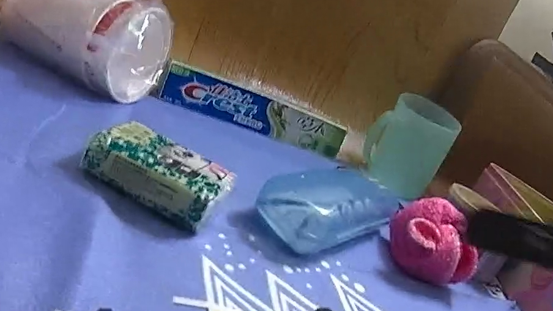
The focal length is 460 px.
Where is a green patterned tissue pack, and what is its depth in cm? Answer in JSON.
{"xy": [158, 173], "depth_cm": 23.4}
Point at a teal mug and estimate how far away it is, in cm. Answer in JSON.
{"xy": [411, 146], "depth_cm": 45.8}
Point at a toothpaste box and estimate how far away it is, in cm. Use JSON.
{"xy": [252, 110], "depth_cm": 44.5}
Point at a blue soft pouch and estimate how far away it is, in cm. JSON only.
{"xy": [323, 208], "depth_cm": 27.4}
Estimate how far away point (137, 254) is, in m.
0.21
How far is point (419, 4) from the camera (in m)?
0.47
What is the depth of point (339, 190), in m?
0.29
